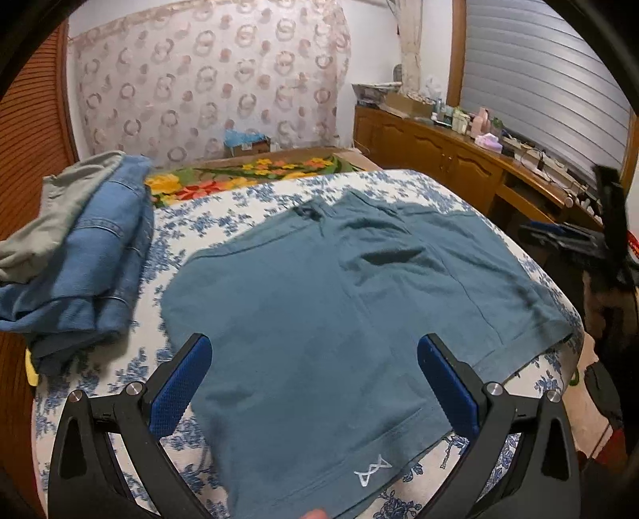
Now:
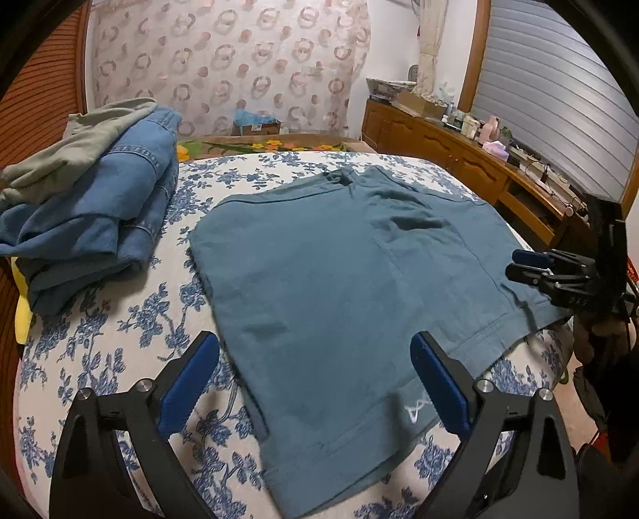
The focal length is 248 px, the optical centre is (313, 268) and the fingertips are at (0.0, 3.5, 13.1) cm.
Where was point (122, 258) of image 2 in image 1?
[101, 329]
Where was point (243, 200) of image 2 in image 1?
[210, 254]
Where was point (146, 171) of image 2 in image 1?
[111, 243]
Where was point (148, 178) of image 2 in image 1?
[114, 249]
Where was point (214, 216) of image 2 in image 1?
[184, 274]
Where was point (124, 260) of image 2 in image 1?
[103, 331]
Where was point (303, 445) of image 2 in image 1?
[266, 497]
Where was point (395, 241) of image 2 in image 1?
[365, 282]
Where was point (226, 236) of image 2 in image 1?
[195, 296]
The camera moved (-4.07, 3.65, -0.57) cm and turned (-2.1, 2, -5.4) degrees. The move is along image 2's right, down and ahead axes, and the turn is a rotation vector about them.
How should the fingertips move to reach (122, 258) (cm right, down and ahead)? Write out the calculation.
Same point in image 1: (101, 329)
Lens distortion: too large to triangulate
Depth: about 14.3 cm
Right of the camera: about -14.2 cm
Down from the camera: about -0.8 cm
From the fingertips = (right, down, depth) - fingertips = (-14.2, -0.8, 14.3) - (0.0, 3.5, 13.1) = (-14.2, -4.3, 1.2) cm
Would closing now pinch that exact spot? no
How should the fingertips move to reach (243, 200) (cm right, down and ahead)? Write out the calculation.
Same point in image 1: (210, 254)
Lens distortion: too large to triangulate
Depth: about 24.0 cm
Right of the camera: about -7.1 cm
Down from the camera: about -7.0 cm
From the fingertips = (right, down, depth) - fingertips = (-7.1, -7.0, 24.0) - (0.0, 3.5, 13.1) = (-7.1, -10.5, 10.9) cm
Would closing now pinch that exact spot? no
